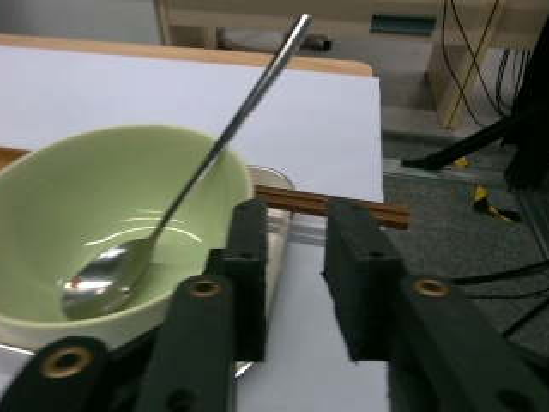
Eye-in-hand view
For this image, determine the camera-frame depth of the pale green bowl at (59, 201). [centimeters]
Looks like 18.9 centimetres.

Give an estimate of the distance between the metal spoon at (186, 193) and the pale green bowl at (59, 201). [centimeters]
6.8 centimetres or so.

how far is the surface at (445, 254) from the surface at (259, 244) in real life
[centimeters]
It's about 105.1 centimetres.

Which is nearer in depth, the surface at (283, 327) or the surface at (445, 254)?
It's the surface at (283, 327).

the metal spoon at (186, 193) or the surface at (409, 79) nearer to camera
The metal spoon at (186, 193), it seems.

